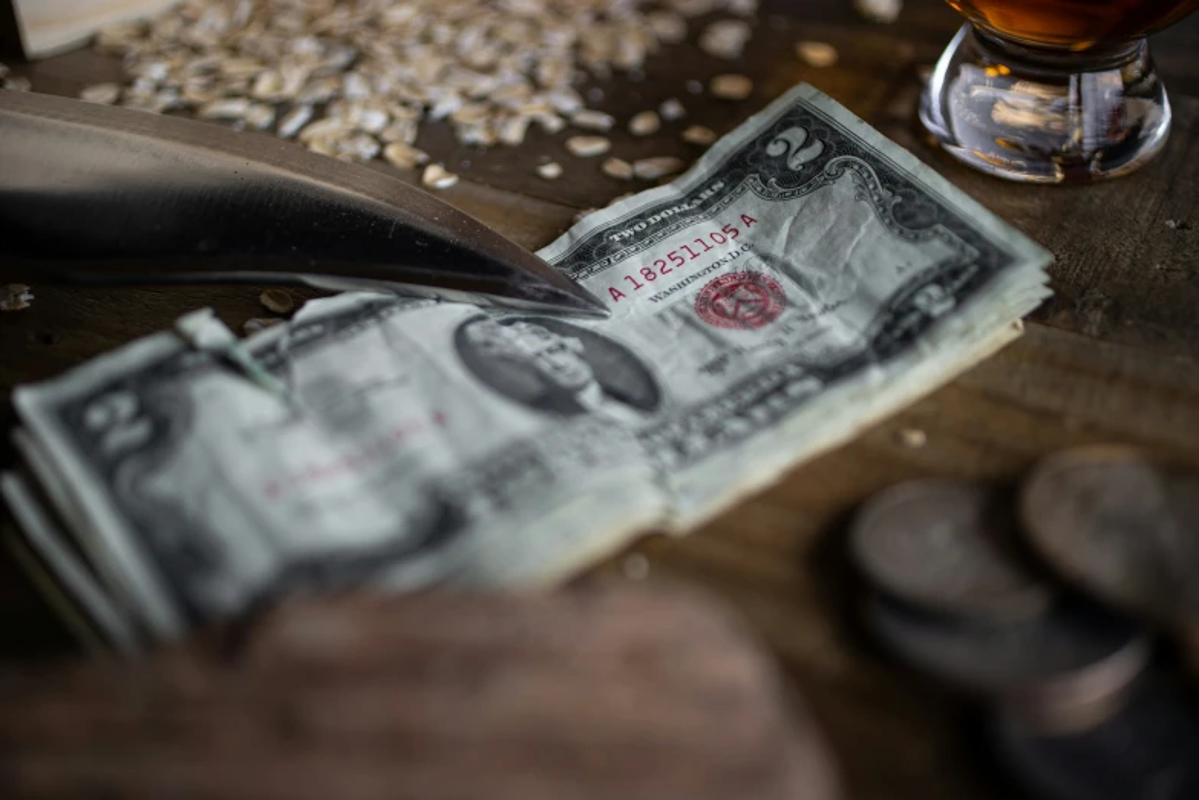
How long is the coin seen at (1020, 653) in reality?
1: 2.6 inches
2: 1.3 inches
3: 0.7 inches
2: 1.3 inches
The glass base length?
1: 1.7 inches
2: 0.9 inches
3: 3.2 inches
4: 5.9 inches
1: 1.7 inches
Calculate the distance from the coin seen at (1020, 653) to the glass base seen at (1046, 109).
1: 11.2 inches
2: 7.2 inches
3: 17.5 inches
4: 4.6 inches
4: 4.6 inches
